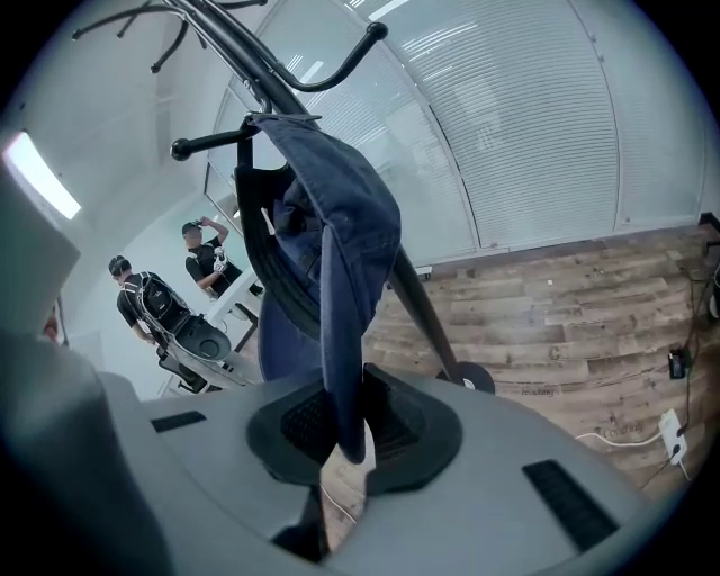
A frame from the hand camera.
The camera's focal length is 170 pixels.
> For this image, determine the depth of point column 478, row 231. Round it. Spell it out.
ninety-seven centimetres
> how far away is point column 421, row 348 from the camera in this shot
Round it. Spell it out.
ninety centimetres
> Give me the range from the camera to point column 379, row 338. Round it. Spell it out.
one hundred thirteen centimetres
